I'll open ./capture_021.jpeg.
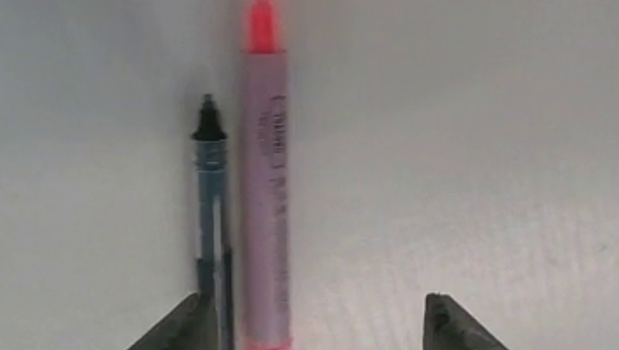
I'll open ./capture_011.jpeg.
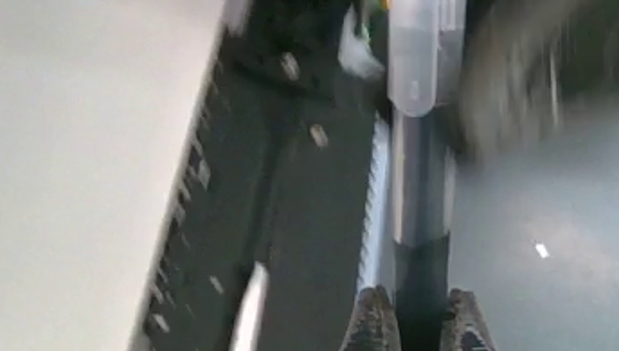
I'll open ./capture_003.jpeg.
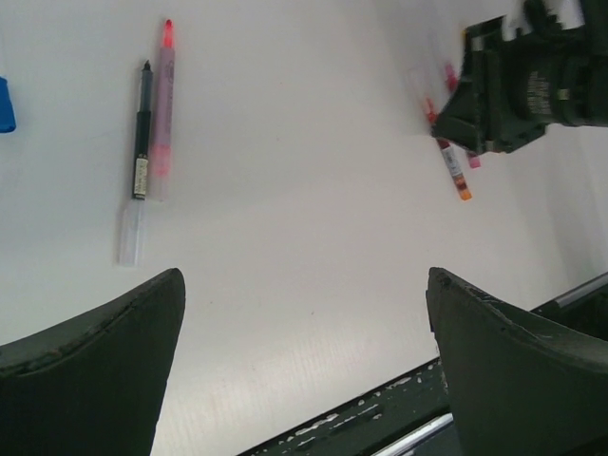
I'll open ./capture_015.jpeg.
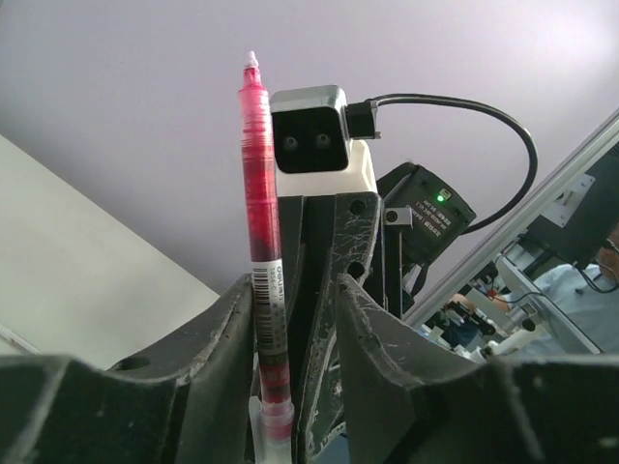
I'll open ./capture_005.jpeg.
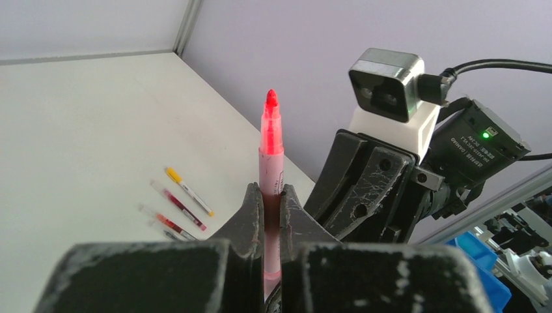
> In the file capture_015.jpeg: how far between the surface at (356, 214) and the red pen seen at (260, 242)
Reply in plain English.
Looks like 86 mm.
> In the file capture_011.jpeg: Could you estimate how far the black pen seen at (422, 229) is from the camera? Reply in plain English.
Somewhere near 122 mm.
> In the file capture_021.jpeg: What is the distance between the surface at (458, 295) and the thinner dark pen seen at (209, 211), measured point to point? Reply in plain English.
Looks like 72 mm.
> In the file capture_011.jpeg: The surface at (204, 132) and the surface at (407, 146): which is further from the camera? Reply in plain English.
The surface at (204, 132) is deeper.
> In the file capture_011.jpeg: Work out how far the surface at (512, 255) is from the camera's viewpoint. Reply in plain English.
Close to 545 mm.
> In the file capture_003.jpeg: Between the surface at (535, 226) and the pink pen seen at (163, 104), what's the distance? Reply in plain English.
Estimated: 416 mm.
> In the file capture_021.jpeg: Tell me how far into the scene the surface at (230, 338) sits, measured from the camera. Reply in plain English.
Its depth is about 200 mm.
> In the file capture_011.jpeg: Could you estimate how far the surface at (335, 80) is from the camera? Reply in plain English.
About 558 mm from the camera.
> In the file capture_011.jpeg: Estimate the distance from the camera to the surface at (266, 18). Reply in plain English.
It's roughly 554 mm from the lens.
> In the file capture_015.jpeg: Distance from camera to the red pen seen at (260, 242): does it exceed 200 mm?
no
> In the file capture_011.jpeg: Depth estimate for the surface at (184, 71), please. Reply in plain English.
520 mm or so.
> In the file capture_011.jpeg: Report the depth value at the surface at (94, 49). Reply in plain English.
It's about 503 mm away.
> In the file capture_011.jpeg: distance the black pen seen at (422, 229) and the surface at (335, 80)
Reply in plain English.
Approximately 444 mm.
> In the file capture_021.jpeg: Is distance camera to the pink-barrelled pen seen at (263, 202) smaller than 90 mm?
no
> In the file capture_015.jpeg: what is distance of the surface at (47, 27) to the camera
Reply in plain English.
The camera is 763 mm from the surface at (47, 27).
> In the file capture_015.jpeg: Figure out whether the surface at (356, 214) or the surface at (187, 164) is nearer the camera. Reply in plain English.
The surface at (356, 214) is closer to the camera.
